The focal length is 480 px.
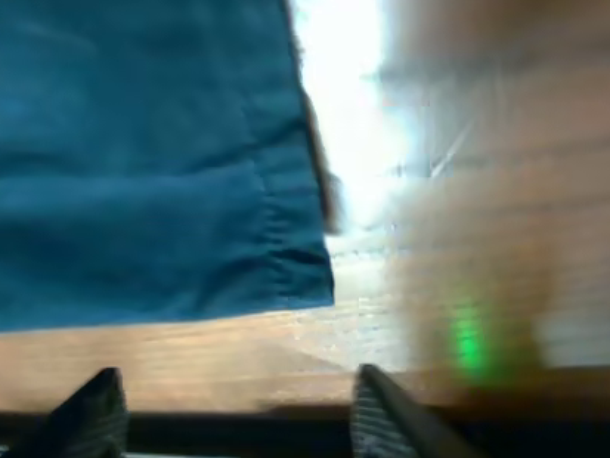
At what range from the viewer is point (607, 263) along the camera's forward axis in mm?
129

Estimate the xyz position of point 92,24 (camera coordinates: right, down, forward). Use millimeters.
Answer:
(-42, -41, 89)

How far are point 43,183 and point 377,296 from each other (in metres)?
0.100

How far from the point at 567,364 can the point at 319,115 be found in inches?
4.73

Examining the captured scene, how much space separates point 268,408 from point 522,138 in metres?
0.167

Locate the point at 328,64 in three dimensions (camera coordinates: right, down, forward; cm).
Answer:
(0.4, -3.2, 9.5)

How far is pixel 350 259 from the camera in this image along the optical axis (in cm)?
13.7

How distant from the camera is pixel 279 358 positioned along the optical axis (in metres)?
0.184

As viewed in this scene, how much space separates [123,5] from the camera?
0.087 m

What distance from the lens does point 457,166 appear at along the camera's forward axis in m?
0.110

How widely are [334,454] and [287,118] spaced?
0.165m

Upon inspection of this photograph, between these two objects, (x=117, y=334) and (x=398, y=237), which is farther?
(x=117, y=334)

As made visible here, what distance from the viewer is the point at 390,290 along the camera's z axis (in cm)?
14.6

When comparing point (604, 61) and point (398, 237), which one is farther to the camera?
point (398, 237)

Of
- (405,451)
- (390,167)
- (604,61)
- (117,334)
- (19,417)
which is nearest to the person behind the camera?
(405,451)

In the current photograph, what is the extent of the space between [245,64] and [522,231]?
0.253 ft

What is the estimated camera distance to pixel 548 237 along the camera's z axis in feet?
0.407

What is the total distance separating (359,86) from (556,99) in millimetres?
36

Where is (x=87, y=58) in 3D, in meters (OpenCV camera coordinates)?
(-0.045, -0.036, 0.094)

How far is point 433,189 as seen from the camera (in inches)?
4.56

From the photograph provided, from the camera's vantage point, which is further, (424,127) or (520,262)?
(520,262)

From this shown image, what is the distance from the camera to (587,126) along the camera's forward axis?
10.1 cm

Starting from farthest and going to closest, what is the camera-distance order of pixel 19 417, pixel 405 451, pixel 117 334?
pixel 19 417 > pixel 117 334 > pixel 405 451
